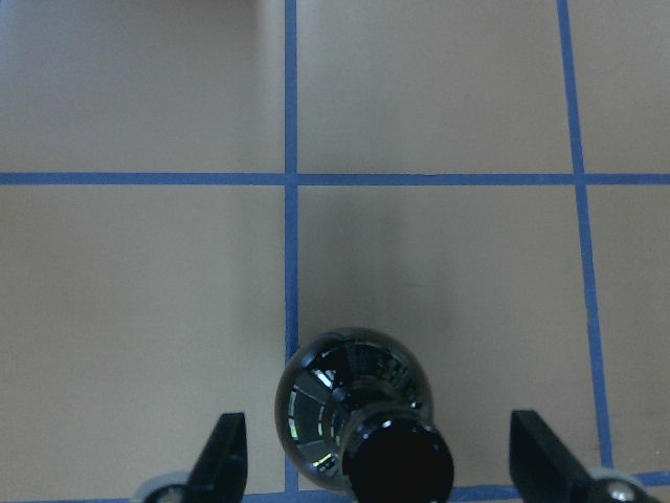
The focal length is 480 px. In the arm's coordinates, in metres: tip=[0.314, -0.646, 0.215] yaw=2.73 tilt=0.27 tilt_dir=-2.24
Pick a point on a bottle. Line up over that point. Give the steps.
Bottle: pixel (357, 430)
Where the gripper would land: (375, 427)
Error right in the image ≈ -0.009 m
Error up in the image ≈ 0.006 m
Image right, in the arm's axes = (cos(yaw), sin(yaw)) = (cos(2.73), sin(2.73)) = (-0.916, 0.400)
Image up, in the arm's axes = (-sin(yaw), cos(yaw)) = (-0.400, -0.916)
Move = error right * image right + error up * image up = -0.009 * (-0.916, 0.400) + 0.006 * (-0.400, -0.916) = (0.006, -0.009) m
New position = tip + move = (0.314, -0.646) + (0.006, -0.009) = (0.320, -0.655) m
Distance to move = sqrt(0.006^2 + (-0.009)^2) = 0.011 m
Already lined up (within 0.02 m)? 0.011 < 0.02, so yes
